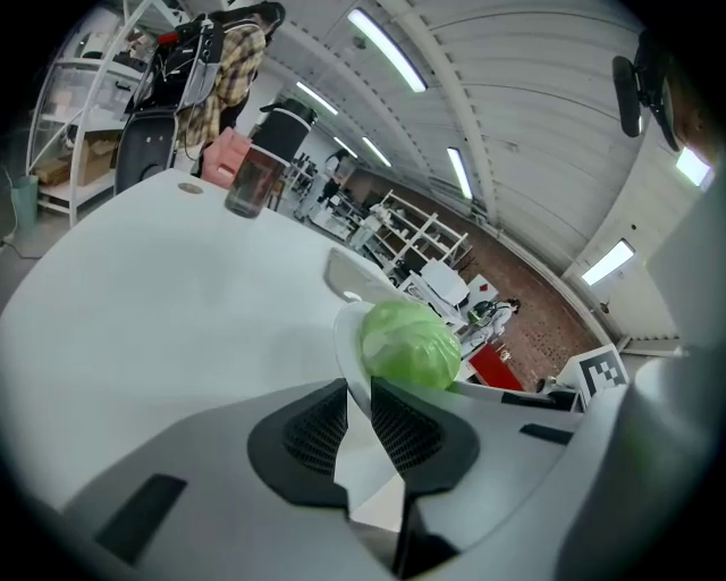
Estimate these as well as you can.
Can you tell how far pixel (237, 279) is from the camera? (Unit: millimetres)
190 millimetres.
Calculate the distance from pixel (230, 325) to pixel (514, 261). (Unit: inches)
174.5 inches.
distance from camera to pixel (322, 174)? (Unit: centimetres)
285.4 centimetres.
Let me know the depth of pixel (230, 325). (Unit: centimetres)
14.5 centimetres.
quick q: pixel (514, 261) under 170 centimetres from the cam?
No.
